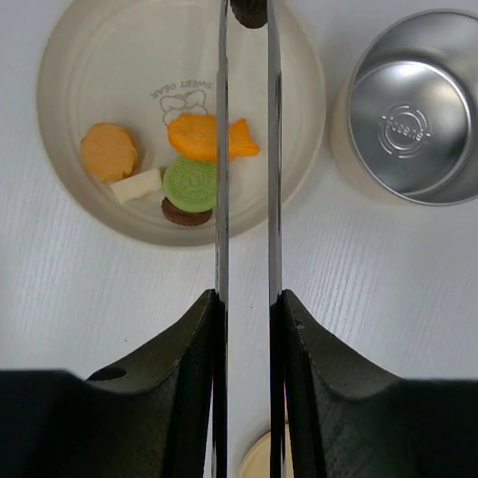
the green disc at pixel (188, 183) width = 3.7 centimetres.
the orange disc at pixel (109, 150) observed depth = 27.0 centimetres.
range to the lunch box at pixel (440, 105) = 28.5 centimetres.
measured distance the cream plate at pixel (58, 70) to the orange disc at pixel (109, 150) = 6.6 centimetres.
